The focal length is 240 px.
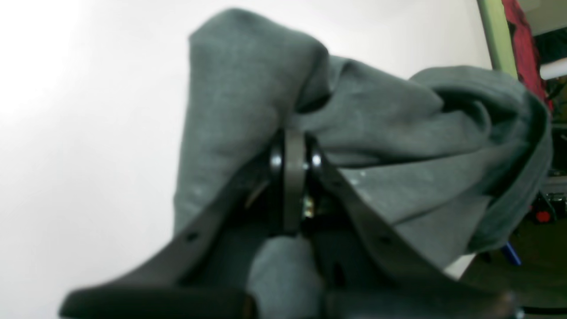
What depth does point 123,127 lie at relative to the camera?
10.7 cm

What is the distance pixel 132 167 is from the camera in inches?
4.27

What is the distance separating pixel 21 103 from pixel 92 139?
2.5 centimetres

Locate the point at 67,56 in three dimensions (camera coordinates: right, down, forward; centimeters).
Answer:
(-9.1, -4.4, 9.7)

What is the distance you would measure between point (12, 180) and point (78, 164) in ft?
0.066

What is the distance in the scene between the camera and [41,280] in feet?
0.294

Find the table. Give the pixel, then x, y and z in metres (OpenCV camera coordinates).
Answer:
(67, 133), at (-0.090, -0.012, 0.096)

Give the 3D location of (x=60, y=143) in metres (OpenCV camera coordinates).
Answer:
(-0.091, -0.008, 0.095)

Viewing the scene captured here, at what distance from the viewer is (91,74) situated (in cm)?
10.1

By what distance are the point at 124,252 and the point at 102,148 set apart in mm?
46

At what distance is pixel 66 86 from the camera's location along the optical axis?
96 millimetres

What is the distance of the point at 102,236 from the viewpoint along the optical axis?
3.98 inches

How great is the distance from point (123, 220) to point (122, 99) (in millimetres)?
54

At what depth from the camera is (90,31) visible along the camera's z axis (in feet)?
0.333

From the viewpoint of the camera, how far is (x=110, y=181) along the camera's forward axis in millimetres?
104
